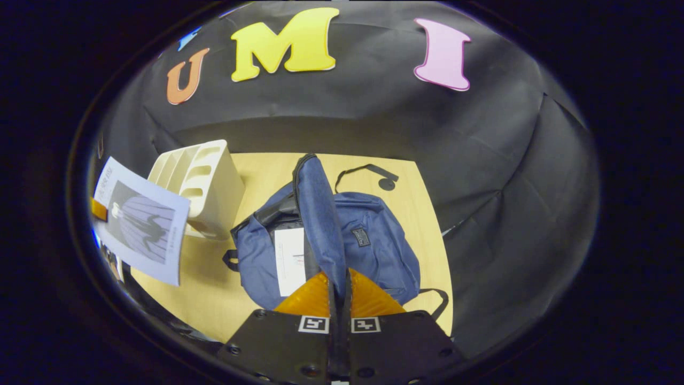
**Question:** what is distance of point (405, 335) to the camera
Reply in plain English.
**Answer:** 53 mm.

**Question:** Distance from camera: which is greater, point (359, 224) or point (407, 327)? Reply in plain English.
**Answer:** Point (359, 224), by depth.

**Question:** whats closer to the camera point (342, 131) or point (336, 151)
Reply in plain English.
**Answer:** Point (342, 131).

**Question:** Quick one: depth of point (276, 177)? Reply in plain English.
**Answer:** 576 mm, roughly.

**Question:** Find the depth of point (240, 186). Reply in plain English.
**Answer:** 505 mm from the camera.

